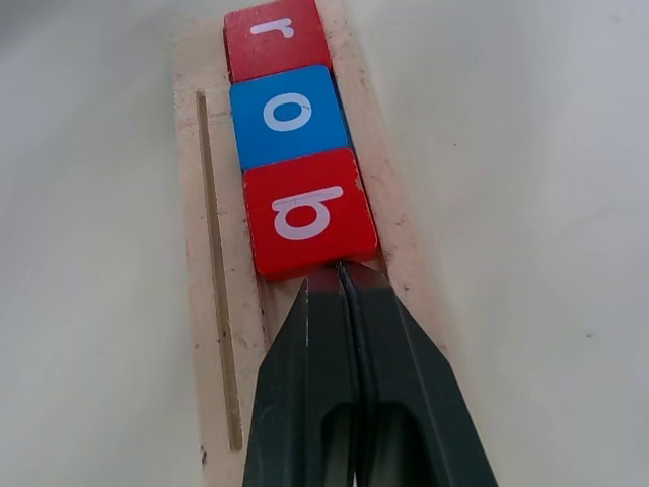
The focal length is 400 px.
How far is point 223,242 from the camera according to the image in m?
0.105

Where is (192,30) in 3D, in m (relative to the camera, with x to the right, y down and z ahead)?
(-0.043, -0.072, 0.135)

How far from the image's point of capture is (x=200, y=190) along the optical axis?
0.112 metres

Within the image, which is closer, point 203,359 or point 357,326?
point 357,326

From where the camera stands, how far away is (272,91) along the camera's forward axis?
0.377 ft

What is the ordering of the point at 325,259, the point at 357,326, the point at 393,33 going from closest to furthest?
1. the point at 357,326
2. the point at 325,259
3. the point at 393,33

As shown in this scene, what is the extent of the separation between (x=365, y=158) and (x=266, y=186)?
2.8 cm

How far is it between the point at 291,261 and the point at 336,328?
34mm

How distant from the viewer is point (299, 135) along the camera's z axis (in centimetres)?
10.8

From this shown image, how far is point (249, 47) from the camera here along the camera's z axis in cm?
12.1

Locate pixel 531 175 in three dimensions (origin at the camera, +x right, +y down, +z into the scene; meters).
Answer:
(0.062, -0.020, 0.115)

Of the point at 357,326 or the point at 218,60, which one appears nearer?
the point at 357,326

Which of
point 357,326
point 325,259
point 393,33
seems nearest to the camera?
point 357,326

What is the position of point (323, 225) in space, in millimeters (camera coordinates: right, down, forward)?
(1, -4, 97)

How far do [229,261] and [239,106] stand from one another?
0.046 meters

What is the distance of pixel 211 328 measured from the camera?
0.098m

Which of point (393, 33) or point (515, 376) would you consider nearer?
point (515, 376)

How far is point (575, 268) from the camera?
0.105 metres

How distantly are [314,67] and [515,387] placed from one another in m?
0.101

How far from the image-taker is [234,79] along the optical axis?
11.8 centimetres

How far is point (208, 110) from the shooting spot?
4.77 inches

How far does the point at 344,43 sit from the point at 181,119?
0.184ft
